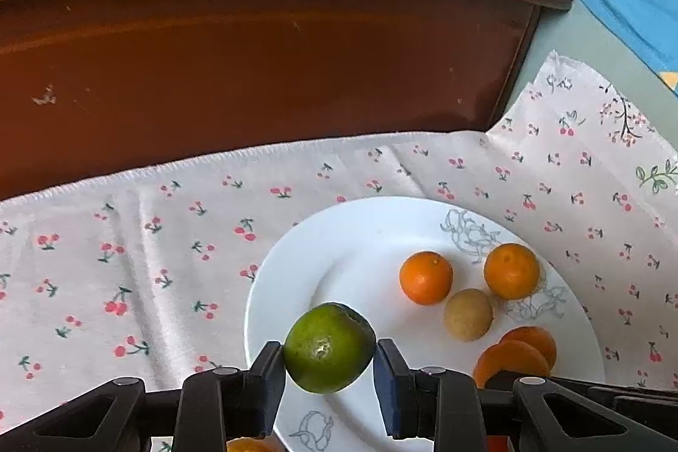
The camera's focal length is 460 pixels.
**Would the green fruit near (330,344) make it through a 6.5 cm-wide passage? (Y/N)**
Y.

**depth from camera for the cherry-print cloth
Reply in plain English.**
I'd estimate 19.9 cm.

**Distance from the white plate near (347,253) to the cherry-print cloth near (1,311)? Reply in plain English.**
Approximately 20.3 cm.

